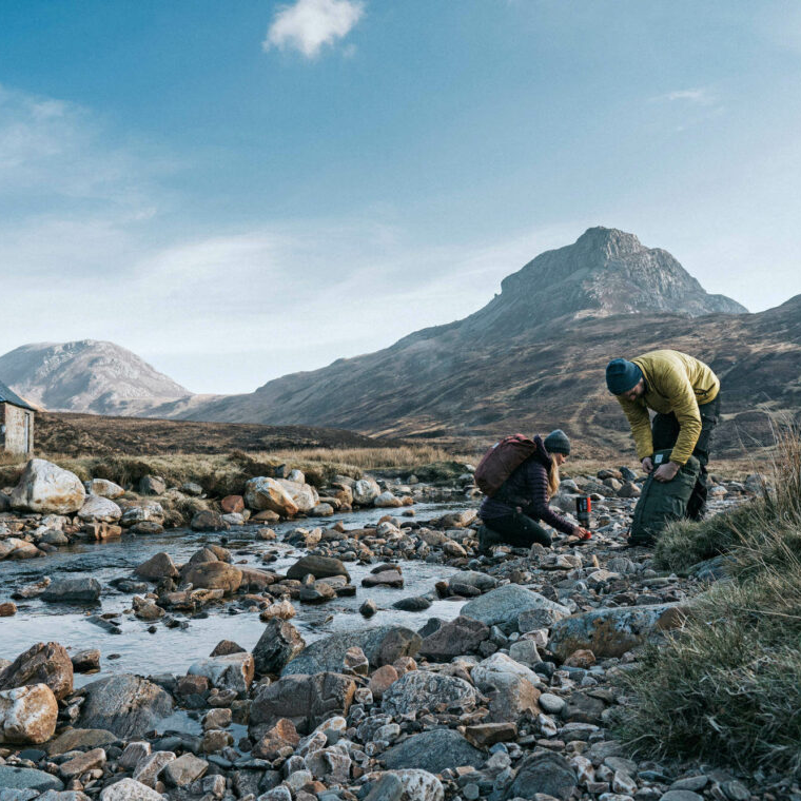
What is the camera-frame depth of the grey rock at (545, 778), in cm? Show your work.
Opposite edges: (510, 784), (576, 785)
True size parallel to the image plane ≈ 30.8 cm
Size in the image = sqrt((576 - 510)^2 + (785 - 784)^2) = 66 px
Focal length ≈ 620 px
Distance from the camera = focal length * true size / size in the image = 620 * 30.8 / 66 = 289.3 cm
